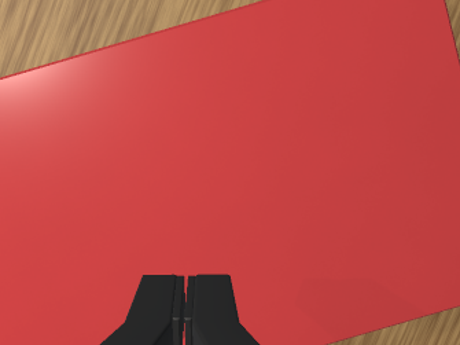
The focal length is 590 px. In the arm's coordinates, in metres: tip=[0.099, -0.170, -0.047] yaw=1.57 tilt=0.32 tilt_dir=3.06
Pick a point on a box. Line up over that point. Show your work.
Box: at (191, 177)
Where the gripper would land: (192, 235)
Error right in the picture ≈ 0.000 m
Error up in the picture ≈ 0.020 m
Picture right, in the arm's axes = (cos(yaw), sin(yaw)) = (cos(1.57), sin(1.57)) = (0.001, 1.000)
Picture up, in the arm's axes = (-sin(yaw), cos(yaw)) = (-1.000, 0.001)
Move = error right × picture right + error up × picture up = 0.000 × (0.001, 1.000) + 0.020 × (-1.000, 0.001) = (-0.020, 0.000) m
Target = tip + move = (0.099, -0.170) + (-0.020, 0.000) = (0.079, -0.170) m
Length of the move = √((-0.020)² + 0.000²) = 0.02000 m
Already lined up (within 0.02 m)? 0.02000 ≥ 0.02, so no
